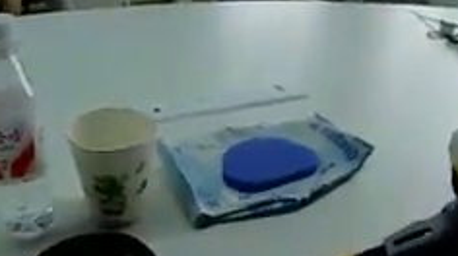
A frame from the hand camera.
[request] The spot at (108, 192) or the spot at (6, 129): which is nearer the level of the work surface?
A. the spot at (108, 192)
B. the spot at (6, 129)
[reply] A
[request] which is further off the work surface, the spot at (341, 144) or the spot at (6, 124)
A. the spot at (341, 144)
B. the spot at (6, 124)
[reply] B
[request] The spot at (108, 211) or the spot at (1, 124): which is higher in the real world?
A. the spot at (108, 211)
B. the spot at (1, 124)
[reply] B
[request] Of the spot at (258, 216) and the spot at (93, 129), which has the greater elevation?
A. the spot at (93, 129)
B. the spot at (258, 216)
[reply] A
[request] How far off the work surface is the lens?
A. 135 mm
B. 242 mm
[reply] B
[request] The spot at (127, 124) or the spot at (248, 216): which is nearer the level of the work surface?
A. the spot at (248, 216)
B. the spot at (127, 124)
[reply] A
